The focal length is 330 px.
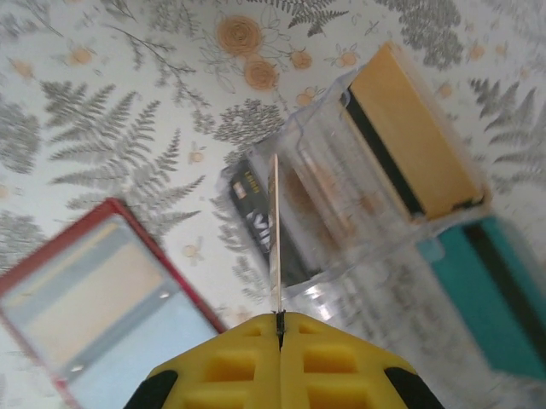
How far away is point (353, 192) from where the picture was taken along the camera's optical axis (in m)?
0.27

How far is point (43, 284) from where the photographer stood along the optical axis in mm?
221

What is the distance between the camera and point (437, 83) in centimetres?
30.5

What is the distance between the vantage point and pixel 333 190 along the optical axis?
0.27 meters

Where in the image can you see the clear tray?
(317, 137)

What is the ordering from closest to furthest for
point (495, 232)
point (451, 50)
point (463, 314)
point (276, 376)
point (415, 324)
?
1. point (276, 376)
2. point (495, 232)
3. point (463, 314)
4. point (415, 324)
5. point (451, 50)

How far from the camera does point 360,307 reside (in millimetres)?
256

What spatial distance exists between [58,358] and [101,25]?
0.26 metres

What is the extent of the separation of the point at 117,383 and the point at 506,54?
436 millimetres

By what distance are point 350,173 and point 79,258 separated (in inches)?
7.79

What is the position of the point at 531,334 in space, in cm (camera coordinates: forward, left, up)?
(16.0, -12.4, -6.3)

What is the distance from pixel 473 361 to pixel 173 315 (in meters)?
0.23

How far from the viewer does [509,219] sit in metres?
0.29

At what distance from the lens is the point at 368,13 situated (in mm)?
310

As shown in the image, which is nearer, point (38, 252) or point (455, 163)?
point (455, 163)

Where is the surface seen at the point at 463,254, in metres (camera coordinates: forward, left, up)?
(0.173, -0.098, -0.026)

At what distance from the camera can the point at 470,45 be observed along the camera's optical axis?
1.047 feet

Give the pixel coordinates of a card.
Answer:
(275, 231)

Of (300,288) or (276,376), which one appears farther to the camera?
(300,288)
